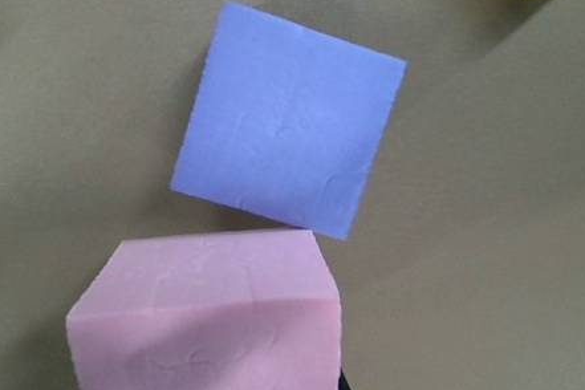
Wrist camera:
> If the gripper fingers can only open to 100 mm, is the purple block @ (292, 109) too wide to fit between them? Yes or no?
No.
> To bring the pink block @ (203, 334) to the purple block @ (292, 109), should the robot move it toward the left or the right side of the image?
Right.
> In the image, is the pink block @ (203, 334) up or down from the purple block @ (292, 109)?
Down.
